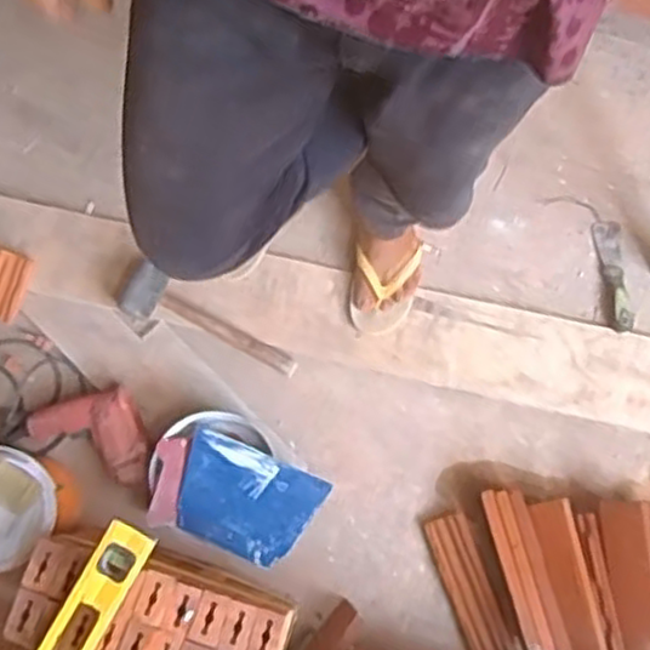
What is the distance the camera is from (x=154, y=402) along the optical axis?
1.306 metres

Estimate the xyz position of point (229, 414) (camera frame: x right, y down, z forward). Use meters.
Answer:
(-0.147, 0.138, 1.287)

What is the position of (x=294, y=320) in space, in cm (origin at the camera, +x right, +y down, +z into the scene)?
(-4.9, -0.7, 132.3)

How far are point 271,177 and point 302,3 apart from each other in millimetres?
214

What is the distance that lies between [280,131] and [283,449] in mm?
706

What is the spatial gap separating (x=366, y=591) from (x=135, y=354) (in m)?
0.524

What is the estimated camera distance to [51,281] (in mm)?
1374

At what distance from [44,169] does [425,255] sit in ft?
2.156

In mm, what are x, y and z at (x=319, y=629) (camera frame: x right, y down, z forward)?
(-8, 458, 1259)

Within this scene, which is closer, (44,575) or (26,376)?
(44,575)

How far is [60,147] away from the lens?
4.603 ft

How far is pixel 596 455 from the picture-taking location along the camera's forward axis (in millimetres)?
1294

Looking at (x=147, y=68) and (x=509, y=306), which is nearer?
(x=147, y=68)

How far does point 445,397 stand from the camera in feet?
4.308

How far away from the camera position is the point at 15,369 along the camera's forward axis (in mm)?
1338

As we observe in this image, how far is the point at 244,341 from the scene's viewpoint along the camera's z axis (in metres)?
1.309

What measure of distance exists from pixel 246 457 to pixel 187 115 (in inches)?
27.11

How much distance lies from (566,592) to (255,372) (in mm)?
568

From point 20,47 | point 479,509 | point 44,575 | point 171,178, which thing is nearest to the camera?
point 171,178

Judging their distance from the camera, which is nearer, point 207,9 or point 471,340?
point 207,9

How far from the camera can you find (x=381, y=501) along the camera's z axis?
129.4 cm

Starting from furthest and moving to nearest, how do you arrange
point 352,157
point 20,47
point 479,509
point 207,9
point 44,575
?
point 20,47, point 479,509, point 44,575, point 352,157, point 207,9

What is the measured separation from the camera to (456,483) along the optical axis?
4.251 feet
